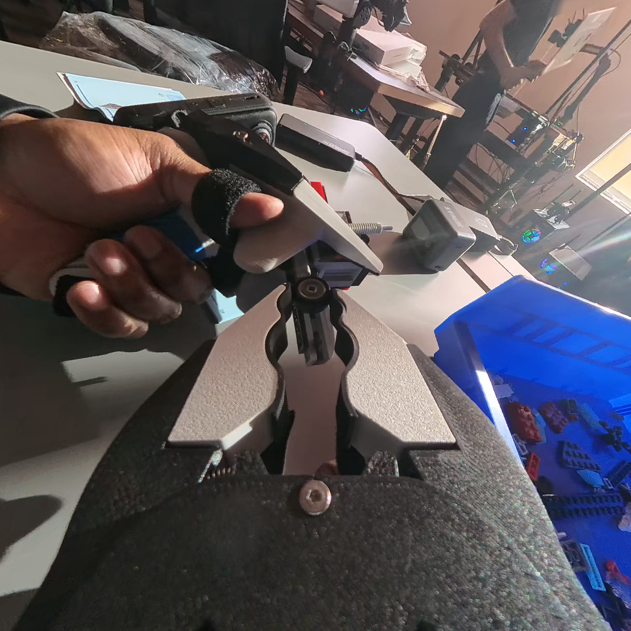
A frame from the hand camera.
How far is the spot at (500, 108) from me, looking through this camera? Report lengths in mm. approximately 1987 millimetres
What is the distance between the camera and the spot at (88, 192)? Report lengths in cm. approximately 11.7 centimetres
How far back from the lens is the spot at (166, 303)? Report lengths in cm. approximately 14.7 centimetres
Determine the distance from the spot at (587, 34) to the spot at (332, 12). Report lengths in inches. approximately 72.0 inches
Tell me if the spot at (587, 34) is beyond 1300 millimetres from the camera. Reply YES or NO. YES
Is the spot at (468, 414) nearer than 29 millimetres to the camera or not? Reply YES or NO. NO
